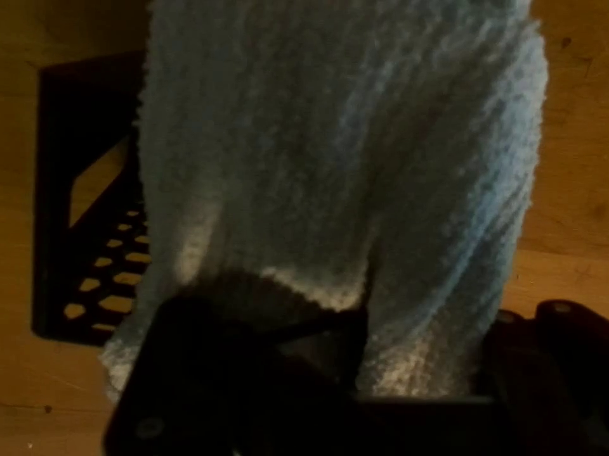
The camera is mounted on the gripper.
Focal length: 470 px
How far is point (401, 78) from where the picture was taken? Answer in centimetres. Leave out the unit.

10.6

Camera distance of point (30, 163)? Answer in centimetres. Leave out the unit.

24.5

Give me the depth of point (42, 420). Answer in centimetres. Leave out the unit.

30.6

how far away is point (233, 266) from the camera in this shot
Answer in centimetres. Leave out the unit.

12.1

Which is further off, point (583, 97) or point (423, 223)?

point (583, 97)

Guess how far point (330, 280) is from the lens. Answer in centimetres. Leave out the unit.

12.2

